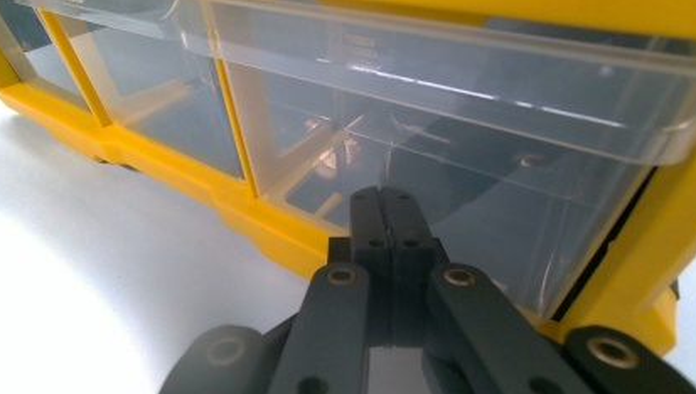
deeper object, point column 410, row 64 vs point column 204, row 297 = point column 204, row 297
depth offset point column 199, row 216 relative to point column 342, row 36 = 10.0 cm
3D dist point column 199, row 216 to point column 26, row 226 = 8.8 cm
